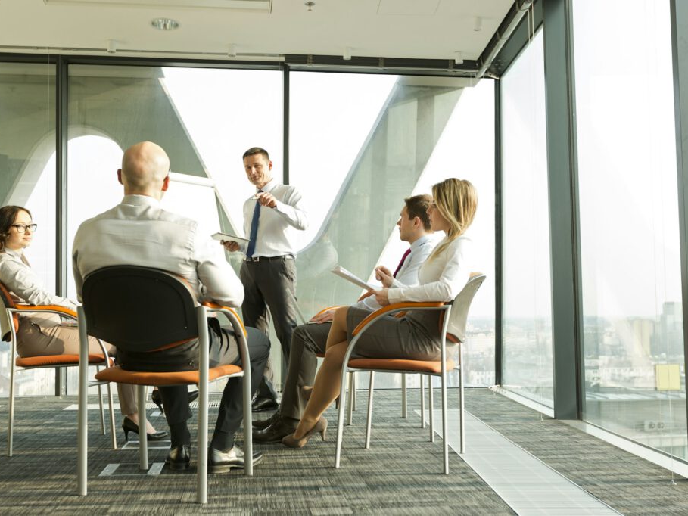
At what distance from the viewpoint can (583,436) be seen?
355 cm

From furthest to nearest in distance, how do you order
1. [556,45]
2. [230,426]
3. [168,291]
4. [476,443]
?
1. [556,45]
2. [476,443]
3. [230,426]
4. [168,291]

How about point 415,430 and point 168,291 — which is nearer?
point 168,291

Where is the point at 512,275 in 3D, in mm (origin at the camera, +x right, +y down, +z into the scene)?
(1276, 135, 5293)

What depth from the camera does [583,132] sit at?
3.91 m

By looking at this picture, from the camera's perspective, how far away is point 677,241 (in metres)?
2.78

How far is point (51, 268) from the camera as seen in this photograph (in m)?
5.49

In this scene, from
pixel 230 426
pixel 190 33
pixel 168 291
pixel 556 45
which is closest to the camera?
pixel 168 291

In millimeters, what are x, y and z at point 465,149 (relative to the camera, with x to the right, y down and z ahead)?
(1001, -898, 5756)

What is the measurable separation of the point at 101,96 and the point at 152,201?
3610 mm

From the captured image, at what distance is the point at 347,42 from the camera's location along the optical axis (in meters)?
5.36

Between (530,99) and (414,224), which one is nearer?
(414,224)

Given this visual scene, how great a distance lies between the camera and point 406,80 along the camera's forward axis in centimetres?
584

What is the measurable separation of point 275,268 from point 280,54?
77.4 inches

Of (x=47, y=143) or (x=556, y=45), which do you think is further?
(x=47, y=143)

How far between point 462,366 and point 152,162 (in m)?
1.59

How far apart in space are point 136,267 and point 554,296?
8.90 ft

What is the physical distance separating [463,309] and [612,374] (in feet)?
3.59

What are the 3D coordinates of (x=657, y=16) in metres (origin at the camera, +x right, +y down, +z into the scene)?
(1.30, -1.00, 2.89)

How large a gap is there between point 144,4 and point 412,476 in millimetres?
3548

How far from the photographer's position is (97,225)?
7.71ft

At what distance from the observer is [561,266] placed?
411 cm

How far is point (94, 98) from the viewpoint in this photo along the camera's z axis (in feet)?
18.4
